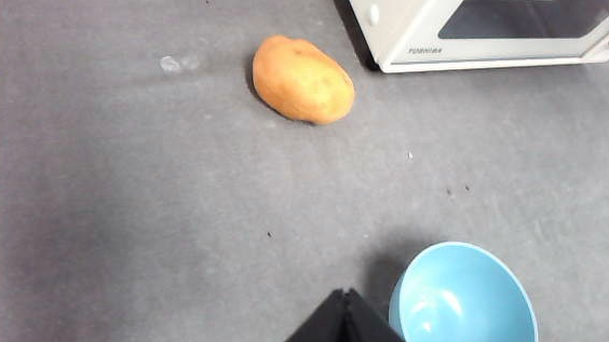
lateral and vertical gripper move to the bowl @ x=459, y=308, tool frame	Right by 9.7 centimeters and down by 15.5 centimeters
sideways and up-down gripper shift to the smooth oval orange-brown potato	Left by 4.1 centimeters and up by 3.0 centimeters
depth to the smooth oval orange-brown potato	40.9 centimeters
